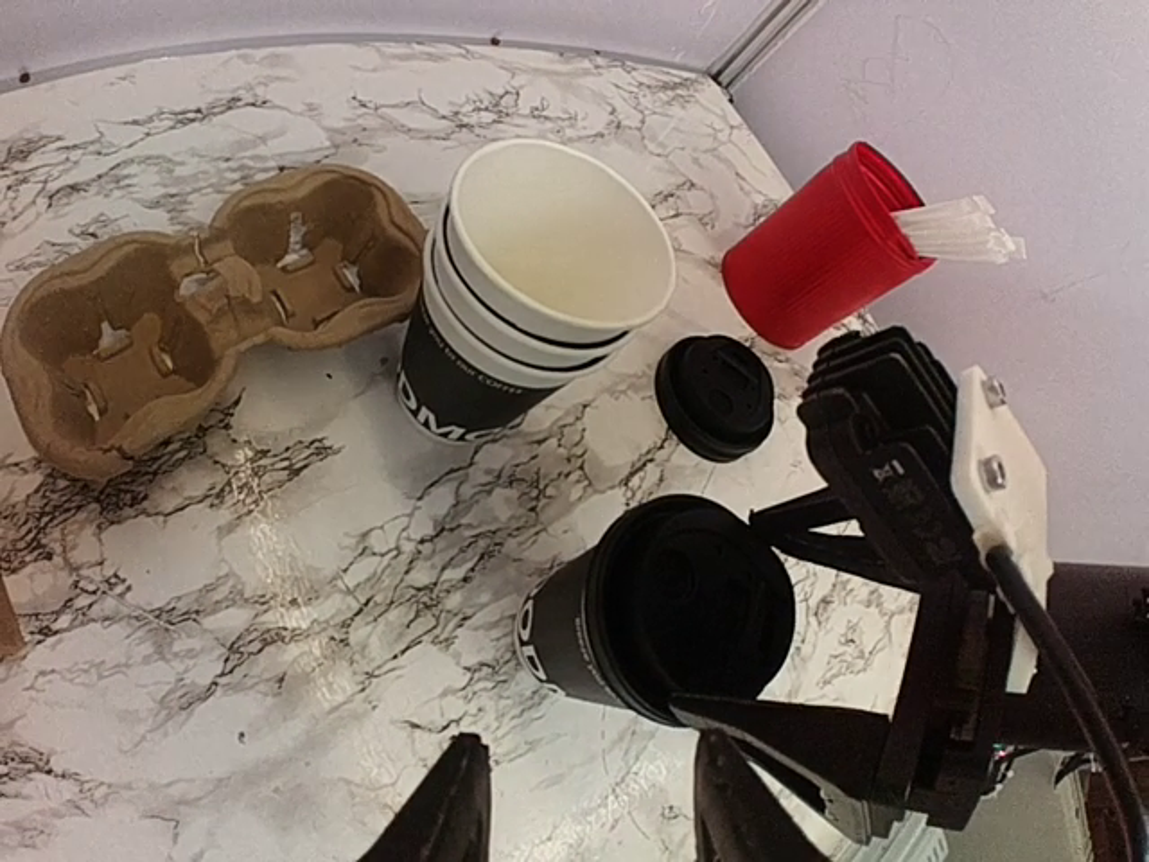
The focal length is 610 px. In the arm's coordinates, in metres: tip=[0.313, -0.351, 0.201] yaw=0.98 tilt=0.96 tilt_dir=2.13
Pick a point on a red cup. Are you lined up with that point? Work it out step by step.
Red cup: pixel (832, 250)
Going straight down, the gripper lands at: (379, 712)
Gap right in the picture ≈ 0.254 m
Gap up in the picture ≈ 0.297 m
Picture right, in the arm's axes = (cos(yaw), sin(yaw)) = (cos(0.98), sin(0.98)) = (0.557, 0.830)
Picture up, in the arm's axes = (-sin(yaw), cos(yaw)) = (-0.830, 0.557)
Move = gap right × picture right + gap up × picture up = 0.254 × (0.557, 0.830) + 0.297 × (-0.830, 0.557) = (-0.105, 0.376) m
Target = tip + move = (0.313, -0.351) + (-0.105, 0.376) = (0.208, 0.025) m
Distance to move = √((-0.105)² + 0.376²) = 0.390 m
Lined up (within 0.02 m)? 0.390 ≥ 0.02, so no
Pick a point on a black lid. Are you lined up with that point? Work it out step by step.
Black lid: pixel (711, 381)
Going straight down, the gripper lands at: (379, 712)
Gap right in the picture ≈ 0.187 m
Gap up in the picture ≈ 0.205 m
Picture right, in the arm's axes = (cos(yaw), sin(yaw)) = (cos(0.98), sin(0.98)) = (0.557, 0.830)
Picture up, in the arm's axes = (-sin(yaw), cos(yaw)) = (-0.830, 0.557)
Move = gap right × picture right + gap up × picture up = 0.187 × (0.557, 0.830) + 0.205 × (-0.830, 0.557) = (-0.066, 0.269) m
Target = tip + move = (0.313, -0.351) + (-0.066, 0.269) = (0.247, -0.082) m
Distance to move = √((-0.066)² + 0.269²) = 0.277 m
Lined up (within 0.02 m)? 0.277 ≥ 0.02, so no
